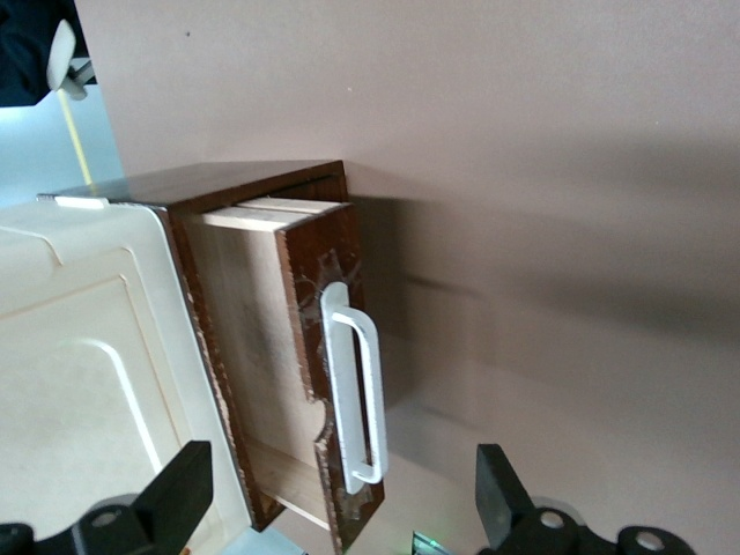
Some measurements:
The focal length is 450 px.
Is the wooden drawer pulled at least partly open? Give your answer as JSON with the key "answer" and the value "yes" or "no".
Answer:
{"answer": "yes"}
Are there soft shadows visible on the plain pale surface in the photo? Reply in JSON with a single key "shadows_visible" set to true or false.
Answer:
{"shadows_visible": true}
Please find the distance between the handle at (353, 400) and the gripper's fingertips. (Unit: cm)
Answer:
22.2cm from the fingertips.
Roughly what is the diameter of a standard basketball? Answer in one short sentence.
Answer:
A standard basketball is about 24 centimetres across.
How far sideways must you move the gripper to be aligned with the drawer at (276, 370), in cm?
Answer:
It comes to 8.2cm left.
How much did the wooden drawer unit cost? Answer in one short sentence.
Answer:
I can't tell its price from a photo.
